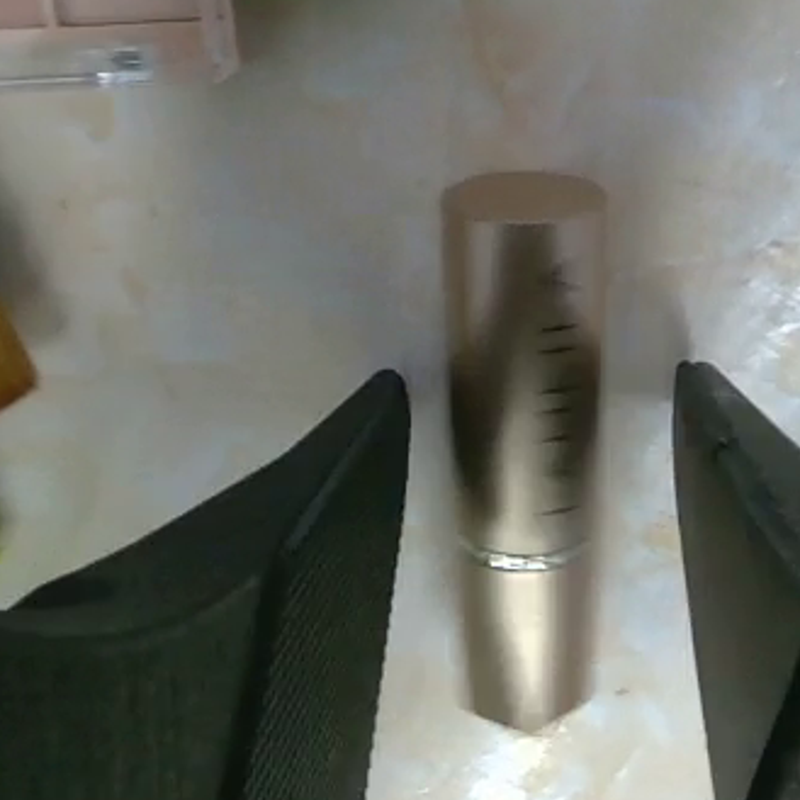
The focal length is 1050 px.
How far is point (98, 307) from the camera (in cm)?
14.5
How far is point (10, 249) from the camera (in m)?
0.142
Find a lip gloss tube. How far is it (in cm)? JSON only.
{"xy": [526, 258], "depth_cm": 12.4}
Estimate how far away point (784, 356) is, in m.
0.153
